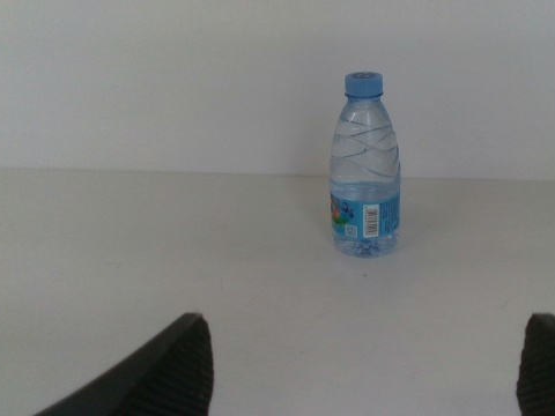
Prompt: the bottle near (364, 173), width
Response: 6.2 cm

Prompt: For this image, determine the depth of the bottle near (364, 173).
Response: 45.6 cm

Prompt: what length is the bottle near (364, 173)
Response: 16.7 cm

